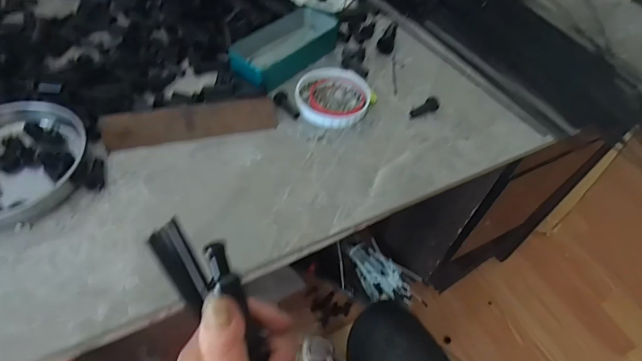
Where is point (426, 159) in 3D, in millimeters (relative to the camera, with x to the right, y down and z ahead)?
(120, -24, 447)

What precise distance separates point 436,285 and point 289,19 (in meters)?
0.867

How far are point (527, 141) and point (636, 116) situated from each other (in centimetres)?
15.5

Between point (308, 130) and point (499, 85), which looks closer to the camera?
point (308, 130)

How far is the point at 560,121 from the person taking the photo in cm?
49.9

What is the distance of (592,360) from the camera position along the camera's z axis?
1145 mm

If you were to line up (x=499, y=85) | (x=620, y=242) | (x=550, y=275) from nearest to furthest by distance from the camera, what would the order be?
(x=499, y=85) → (x=550, y=275) → (x=620, y=242)

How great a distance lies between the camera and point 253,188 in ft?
1.319

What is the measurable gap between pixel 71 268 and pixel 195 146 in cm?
16.6

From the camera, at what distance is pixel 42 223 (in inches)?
14.43

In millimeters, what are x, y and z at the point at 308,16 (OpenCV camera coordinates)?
(-18, -240, 578)

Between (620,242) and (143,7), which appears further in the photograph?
(620,242)

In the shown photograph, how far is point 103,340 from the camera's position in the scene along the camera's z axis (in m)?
0.313

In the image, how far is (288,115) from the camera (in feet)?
1.550

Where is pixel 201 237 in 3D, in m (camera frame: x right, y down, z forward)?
(-0.109, 0.052, 0.360)

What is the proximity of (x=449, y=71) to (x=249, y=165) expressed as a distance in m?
0.325

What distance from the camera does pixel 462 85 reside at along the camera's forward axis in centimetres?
53.7

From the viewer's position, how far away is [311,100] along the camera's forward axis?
1.572 ft

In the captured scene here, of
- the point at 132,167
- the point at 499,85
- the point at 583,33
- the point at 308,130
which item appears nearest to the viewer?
the point at 132,167

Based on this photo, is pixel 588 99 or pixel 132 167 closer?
pixel 132 167

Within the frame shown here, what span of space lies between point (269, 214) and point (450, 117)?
0.859 feet

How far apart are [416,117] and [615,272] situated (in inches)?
50.04
